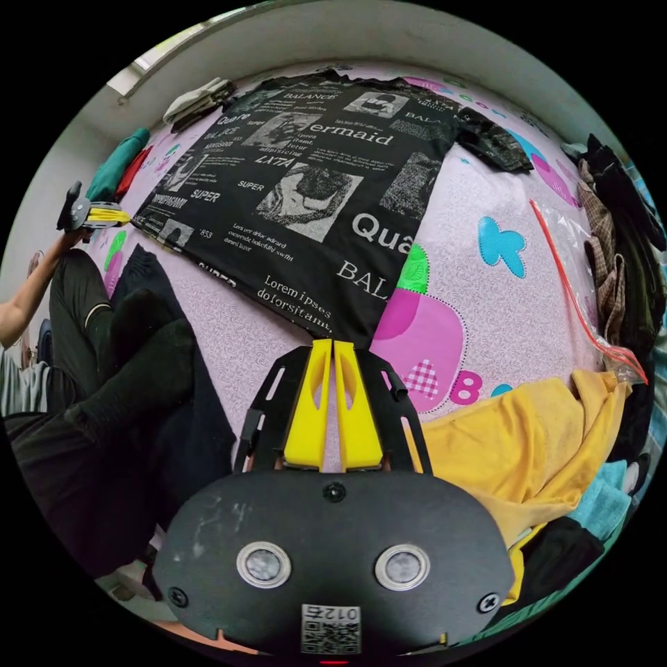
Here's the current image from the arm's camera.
In camera coordinates, the surface at (190, 292) has a depth of 9 inches.
Between the surface at (306, 408) and the surface at (177, 220), the one that lies farther from the camera is the surface at (177, 220).
The straight-line distance between the surface at (177, 220) and the surface at (213, 187) is 4 inches.
distance from the surface at (218, 260) to the surface at (306, 408) is roughly 10 inches
Looking through the camera, the surface at (213, 187) is about 9 inches away.
The distance from the camera to the surface at (204, 256) is 9 inches.
